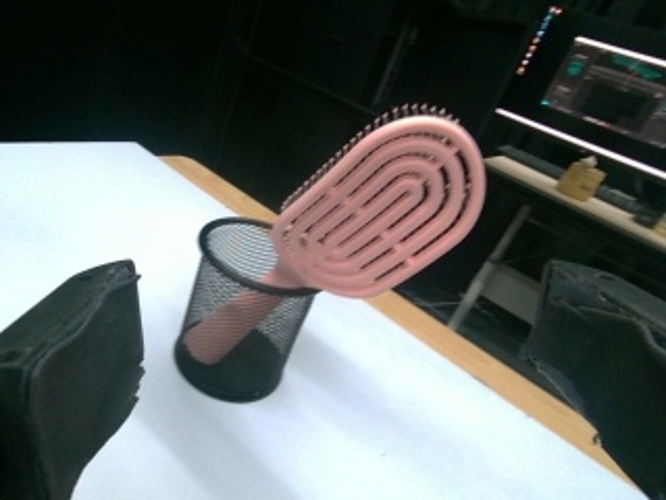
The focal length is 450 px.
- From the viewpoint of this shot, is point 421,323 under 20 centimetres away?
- no
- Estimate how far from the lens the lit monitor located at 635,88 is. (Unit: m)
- 1.387 metres
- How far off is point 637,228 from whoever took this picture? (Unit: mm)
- 1113 millimetres
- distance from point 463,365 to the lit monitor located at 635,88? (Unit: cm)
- 131.1 centimetres
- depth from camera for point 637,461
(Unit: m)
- 0.072 metres
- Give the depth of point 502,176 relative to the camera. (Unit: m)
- 1.088 metres
